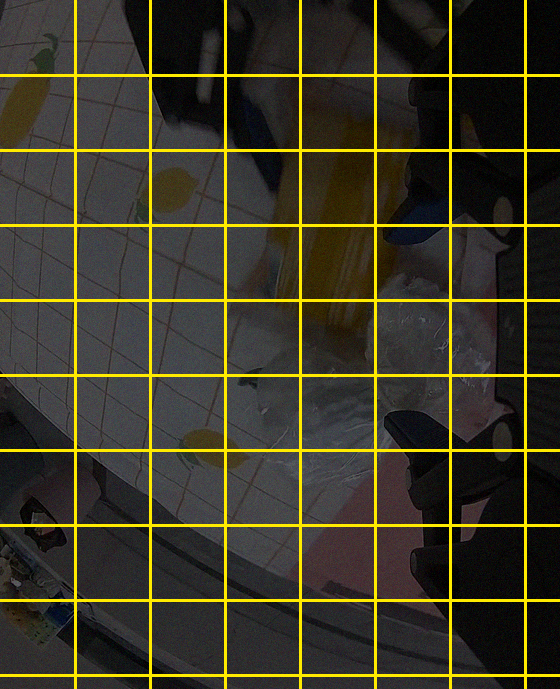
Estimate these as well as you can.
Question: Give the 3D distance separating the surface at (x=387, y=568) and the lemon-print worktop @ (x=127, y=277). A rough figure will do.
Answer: 29cm

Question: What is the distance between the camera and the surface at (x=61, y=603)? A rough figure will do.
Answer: 110cm

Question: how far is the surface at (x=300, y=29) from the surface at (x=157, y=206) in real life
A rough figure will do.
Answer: 13cm

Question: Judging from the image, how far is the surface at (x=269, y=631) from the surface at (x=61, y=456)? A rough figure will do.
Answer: 100cm

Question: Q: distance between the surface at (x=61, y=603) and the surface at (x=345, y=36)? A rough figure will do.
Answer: 178cm

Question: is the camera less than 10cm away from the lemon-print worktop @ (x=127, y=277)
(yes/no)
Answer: no

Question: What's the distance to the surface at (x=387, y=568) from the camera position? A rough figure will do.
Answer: 26cm

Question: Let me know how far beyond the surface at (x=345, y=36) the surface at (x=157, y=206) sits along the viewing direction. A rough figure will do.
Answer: 7cm

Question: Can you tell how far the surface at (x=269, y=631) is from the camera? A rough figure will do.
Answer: 116cm

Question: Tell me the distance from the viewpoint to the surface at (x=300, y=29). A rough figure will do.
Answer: 15cm

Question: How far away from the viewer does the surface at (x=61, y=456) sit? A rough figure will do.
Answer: 120cm

